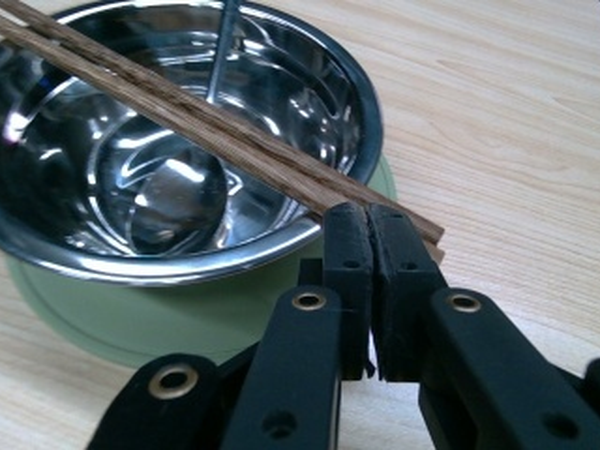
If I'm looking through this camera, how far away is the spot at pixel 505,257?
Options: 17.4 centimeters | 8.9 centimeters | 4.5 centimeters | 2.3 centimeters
17.4 centimeters
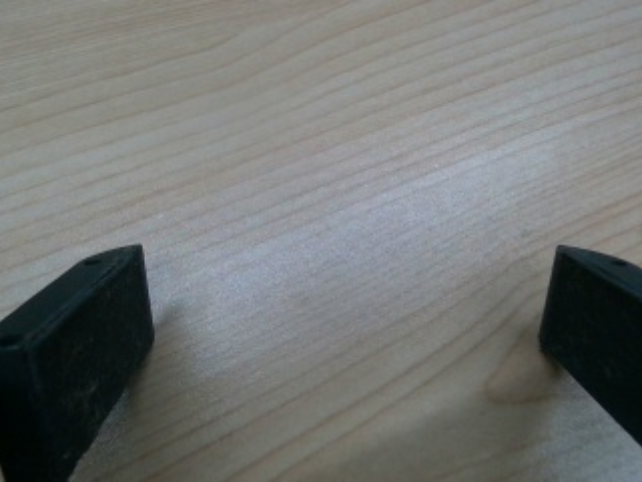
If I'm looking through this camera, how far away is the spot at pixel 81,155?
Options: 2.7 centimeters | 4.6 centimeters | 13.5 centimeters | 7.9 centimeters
13.5 centimeters
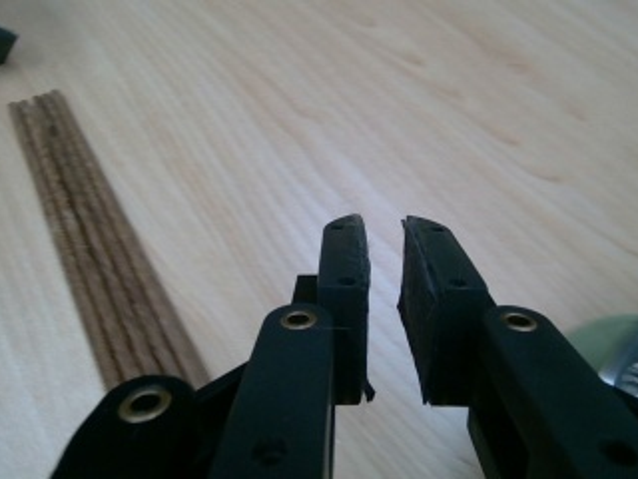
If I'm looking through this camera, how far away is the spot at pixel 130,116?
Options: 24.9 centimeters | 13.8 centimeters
24.9 centimeters
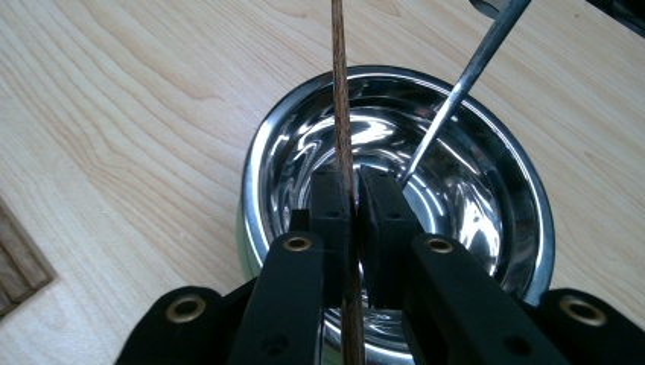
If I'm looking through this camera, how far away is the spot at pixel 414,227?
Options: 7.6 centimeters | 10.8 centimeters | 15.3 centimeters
7.6 centimeters
